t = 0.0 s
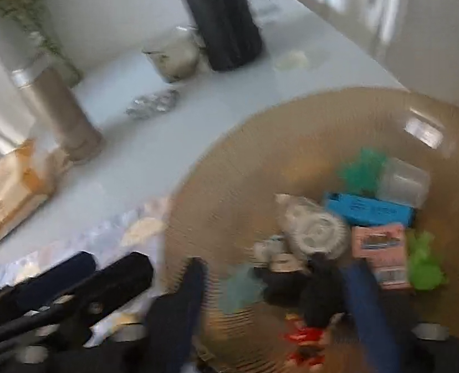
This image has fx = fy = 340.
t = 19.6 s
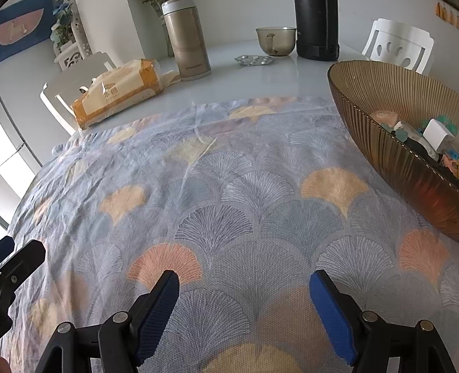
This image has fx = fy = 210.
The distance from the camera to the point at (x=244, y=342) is 93 mm.
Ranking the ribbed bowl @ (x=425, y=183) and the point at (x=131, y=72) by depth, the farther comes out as the point at (x=131, y=72).
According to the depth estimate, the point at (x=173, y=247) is 144 mm from the camera.
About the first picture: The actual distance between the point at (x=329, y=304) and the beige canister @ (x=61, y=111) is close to 476 mm.
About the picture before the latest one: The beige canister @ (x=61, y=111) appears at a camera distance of 486 mm.
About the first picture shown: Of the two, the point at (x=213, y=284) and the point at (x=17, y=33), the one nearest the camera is the point at (x=213, y=284).
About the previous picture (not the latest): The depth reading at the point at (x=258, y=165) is 323 mm.
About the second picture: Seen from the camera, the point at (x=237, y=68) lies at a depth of 424 mm.
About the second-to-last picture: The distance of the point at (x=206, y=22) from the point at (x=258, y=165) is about 323 mm.
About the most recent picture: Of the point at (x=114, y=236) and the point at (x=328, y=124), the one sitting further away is the point at (x=328, y=124).
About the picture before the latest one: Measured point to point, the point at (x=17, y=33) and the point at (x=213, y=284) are 948 mm apart.
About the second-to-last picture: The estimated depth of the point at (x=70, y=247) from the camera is 402 mm.
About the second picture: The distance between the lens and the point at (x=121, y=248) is 151 mm.
